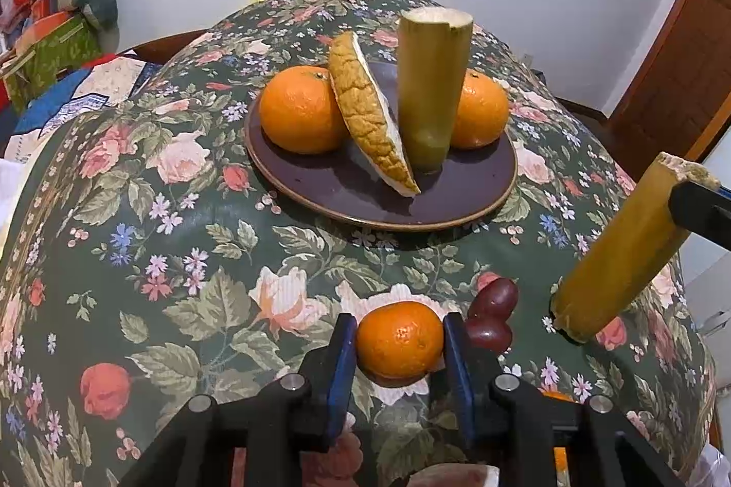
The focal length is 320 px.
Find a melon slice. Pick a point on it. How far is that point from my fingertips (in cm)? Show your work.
Where the fingertips would meet: pixel (401, 325), depth ≈ 13.1 cm
Melon slice: pixel (371, 116), depth ≈ 14.4 cm
Forward = object depth − fingertip depth = 14.4 − 13.1 = 1.3 cm
Right of the fingertips ≈ -1.4 cm
Down from the fingertips ≈ -9.5 cm
Total distance = √(forward² + right² + down²) = √(1.3² + (-1.4)² + (-9.5)²) = 9.7 cm
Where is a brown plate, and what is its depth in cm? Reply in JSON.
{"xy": [308, 199], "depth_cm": 15.5}
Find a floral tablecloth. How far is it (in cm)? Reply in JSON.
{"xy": [144, 240], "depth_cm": 12.5}
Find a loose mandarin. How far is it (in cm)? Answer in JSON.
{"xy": [399, 346], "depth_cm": 10.2}
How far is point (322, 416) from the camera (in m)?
0.067
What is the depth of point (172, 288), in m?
0.117
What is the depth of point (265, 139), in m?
0.179
